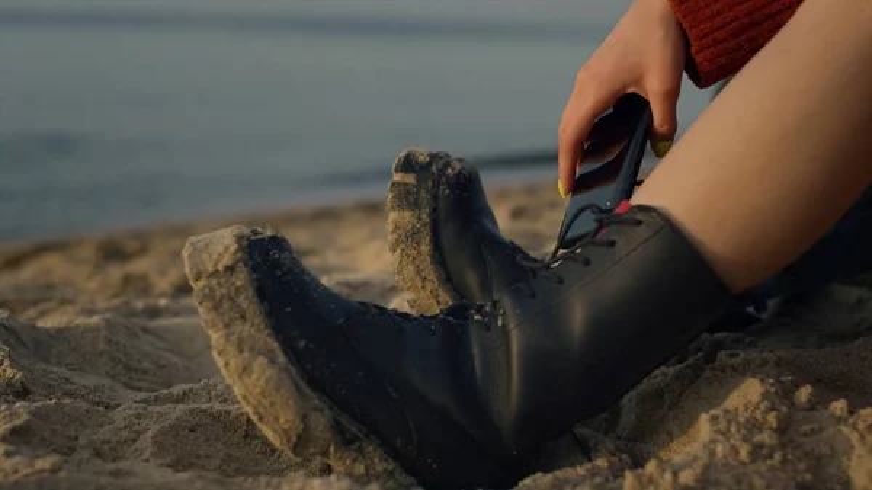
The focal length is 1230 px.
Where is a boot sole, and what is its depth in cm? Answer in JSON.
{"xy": [257, 349], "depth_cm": 96.6}
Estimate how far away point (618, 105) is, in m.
1.14
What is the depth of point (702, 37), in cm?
108.5
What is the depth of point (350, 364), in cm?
98.9
